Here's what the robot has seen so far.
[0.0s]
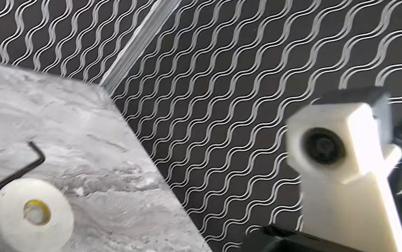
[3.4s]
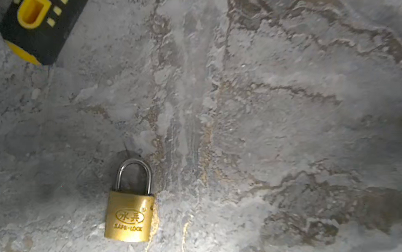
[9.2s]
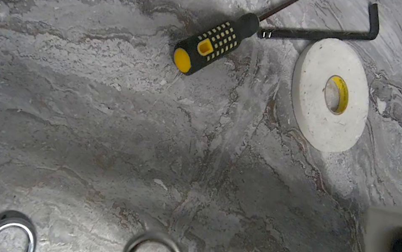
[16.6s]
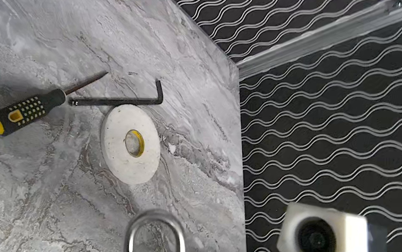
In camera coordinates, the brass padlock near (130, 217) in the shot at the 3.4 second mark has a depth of 5.6 inches.
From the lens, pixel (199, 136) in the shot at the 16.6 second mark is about 24.2 inches away.
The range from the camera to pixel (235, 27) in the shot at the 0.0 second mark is 28.7 inches.
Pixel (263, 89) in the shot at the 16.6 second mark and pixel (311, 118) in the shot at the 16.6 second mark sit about 6.7 inches from each other.
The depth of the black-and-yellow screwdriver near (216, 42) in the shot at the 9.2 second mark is 9.3 inches.
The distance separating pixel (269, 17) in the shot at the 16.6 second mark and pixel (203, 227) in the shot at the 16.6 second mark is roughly 19.8 inches.
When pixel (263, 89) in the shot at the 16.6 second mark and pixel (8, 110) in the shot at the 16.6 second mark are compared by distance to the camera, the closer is pixel (8, 110) in the shot at the 16.6 second mark.
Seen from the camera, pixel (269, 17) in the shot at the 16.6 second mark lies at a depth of 29.8 inches.
